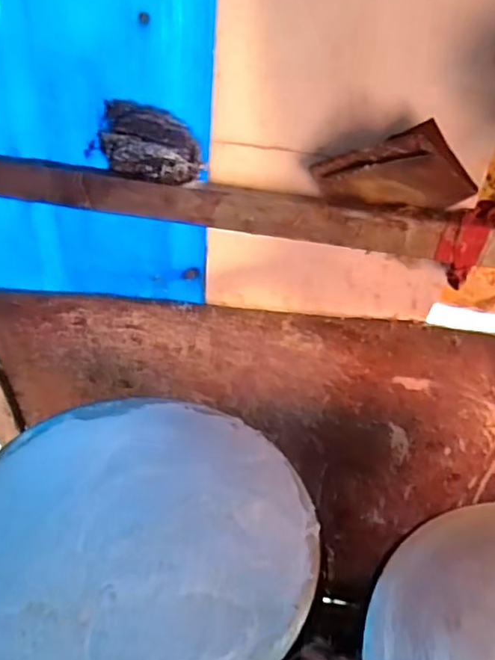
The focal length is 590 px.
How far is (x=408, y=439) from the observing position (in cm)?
93.0

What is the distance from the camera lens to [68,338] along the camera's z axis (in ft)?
3.077

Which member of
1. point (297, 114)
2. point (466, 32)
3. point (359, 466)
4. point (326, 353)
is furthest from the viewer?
point (359, 466)

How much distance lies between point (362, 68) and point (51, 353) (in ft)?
2.108

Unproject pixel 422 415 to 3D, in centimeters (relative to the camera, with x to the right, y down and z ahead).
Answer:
(26.7, 13.0, 89.7)

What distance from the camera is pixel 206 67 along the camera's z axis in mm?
683

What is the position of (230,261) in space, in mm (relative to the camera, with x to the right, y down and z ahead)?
(-23, -95, 826)

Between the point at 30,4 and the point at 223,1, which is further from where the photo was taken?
the point at 30,4

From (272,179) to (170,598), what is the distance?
0.472 meters

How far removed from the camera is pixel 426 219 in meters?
0.671

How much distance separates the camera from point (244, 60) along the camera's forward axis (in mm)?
635

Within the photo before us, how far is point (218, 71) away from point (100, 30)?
0.482 feet

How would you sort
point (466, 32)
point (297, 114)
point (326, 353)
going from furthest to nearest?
point (326, 353) → point (297, 114) → point (466, 32)

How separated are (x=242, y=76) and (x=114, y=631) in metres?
0.566

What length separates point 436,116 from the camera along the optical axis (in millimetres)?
629

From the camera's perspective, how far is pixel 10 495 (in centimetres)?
61.3

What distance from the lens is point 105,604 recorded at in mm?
532

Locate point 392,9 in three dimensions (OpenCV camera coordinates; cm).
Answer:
(14.4, -31.8, 58.4)

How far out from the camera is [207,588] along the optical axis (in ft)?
1.809

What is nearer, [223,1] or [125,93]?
[223,1]

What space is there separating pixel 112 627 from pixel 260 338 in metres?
0.451

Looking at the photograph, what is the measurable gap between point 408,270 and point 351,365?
180 millimetres

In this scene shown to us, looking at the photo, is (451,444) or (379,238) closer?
(379,238)
